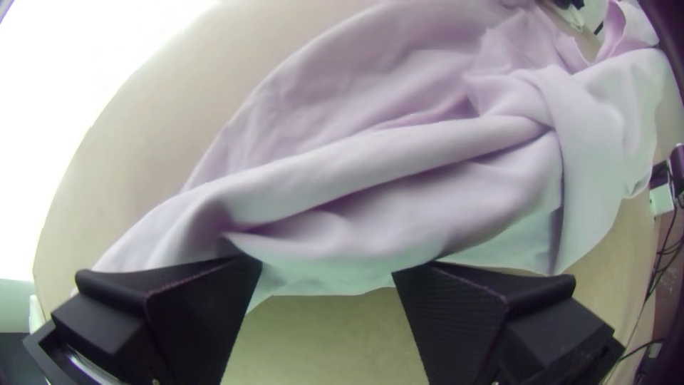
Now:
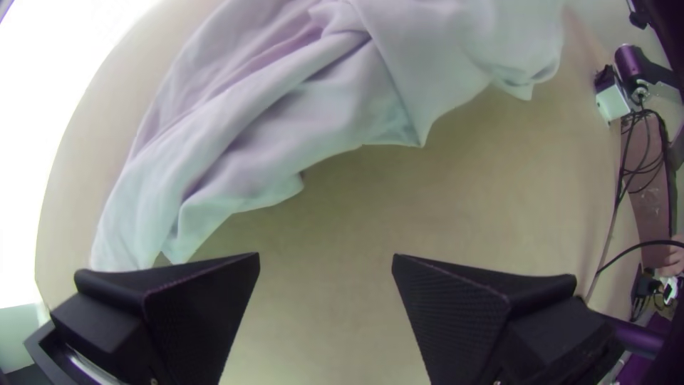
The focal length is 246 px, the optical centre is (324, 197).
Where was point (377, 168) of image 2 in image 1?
hidden
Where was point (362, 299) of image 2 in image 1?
out of view
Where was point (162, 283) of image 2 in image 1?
on the gripper
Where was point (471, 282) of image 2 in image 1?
on the gripper
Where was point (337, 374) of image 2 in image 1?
out of view
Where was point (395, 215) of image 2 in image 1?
hidden
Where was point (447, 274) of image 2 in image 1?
on the gripper
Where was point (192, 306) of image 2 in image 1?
on the gripper
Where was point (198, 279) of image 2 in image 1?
on the gripper
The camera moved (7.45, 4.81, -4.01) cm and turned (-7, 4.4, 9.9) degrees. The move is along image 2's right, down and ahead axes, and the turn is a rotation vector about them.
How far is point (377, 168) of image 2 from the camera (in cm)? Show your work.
Match in image 1: hidden, so can't triangulate
Depth ≈ 18.3 cm
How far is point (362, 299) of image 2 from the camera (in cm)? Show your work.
Match in image 1: out of view, so can't triangulate
Depth ≈ 17.6 cm
